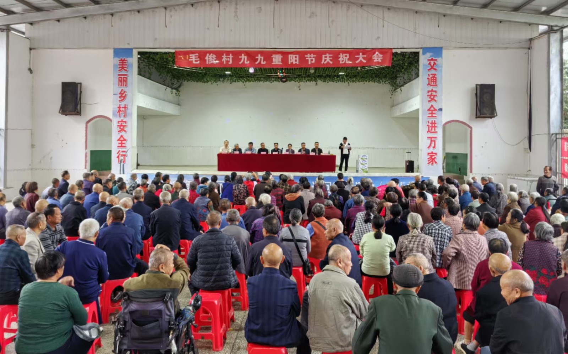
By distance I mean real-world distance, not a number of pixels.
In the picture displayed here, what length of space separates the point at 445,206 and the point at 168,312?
13.8 ft

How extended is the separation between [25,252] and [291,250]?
230cm

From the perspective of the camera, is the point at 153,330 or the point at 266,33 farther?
the point at 266,33

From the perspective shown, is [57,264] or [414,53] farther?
[414,53]

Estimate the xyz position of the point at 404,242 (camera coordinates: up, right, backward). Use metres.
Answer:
(-0.61, 1.12, -4.07)

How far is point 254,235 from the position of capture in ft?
16.4

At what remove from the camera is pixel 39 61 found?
12.8 m

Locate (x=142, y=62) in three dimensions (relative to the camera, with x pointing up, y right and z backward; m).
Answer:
(4.06, -5.00, -15.56)

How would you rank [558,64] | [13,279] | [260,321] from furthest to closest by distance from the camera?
1. [558,64]
2. [13,279]
3. [260,321]

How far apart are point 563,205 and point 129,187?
6.65 m

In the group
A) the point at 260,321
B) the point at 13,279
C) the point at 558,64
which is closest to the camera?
the point at 260,321

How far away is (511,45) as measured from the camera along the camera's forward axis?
12.4m

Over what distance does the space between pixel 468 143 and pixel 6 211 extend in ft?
38.2

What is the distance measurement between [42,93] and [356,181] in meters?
9.50

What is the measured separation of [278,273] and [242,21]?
10975mm

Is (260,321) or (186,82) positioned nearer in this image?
(260,321)

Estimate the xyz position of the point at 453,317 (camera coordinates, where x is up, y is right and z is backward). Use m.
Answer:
(-0.95, 1.14, -2.96)

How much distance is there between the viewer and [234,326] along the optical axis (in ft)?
13.4

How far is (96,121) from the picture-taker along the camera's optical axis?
1570 centimetres

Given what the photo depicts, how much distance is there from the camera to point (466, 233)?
12.9ft

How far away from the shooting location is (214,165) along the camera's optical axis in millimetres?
19172

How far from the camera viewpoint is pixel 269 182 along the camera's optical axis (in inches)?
313

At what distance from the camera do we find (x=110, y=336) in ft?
12.5
